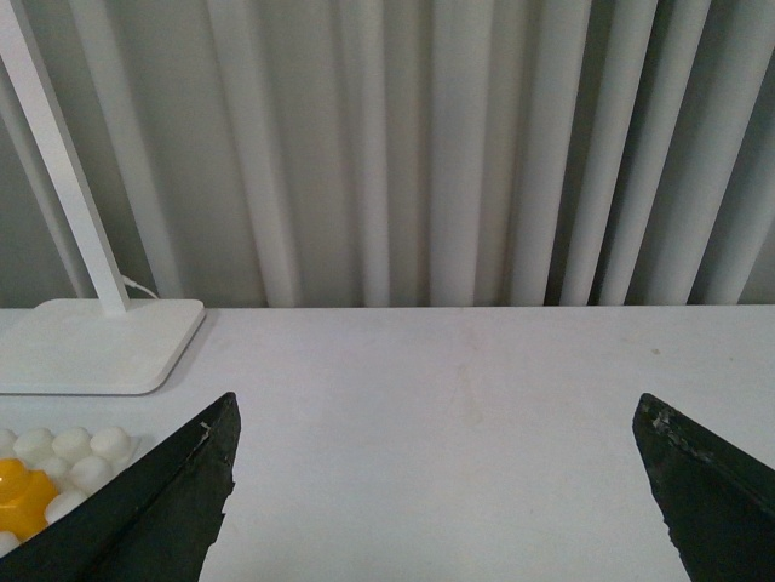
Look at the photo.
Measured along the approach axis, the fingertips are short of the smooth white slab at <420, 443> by 216 millimeters.
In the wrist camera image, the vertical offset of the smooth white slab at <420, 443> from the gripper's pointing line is 242 millimeters down.
